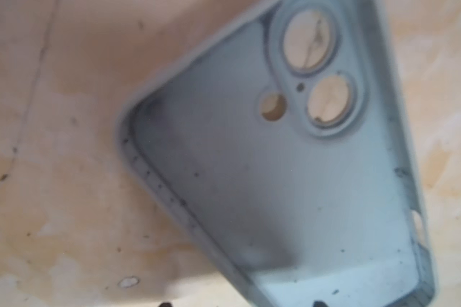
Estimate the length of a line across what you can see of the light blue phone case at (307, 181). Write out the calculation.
Actual size: about 8.4 cm
Edges: (210, 257), (402, 108)
Apparent size = sqrt((402 - 210)^2 + (257 - 108)^2) = 243 px
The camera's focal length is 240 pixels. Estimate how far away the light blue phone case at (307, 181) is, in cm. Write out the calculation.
Depth = focal length * actual size / apparent size = 240 * 8.4 / 243 = 8.3 cm
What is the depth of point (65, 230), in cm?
8.2
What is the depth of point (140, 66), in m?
0.06
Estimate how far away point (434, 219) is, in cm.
10.7
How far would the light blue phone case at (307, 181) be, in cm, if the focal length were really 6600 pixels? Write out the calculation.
Depth = focal length * actual size / apparent size = 6600 * 8.4 / 243 = 228.1 cm
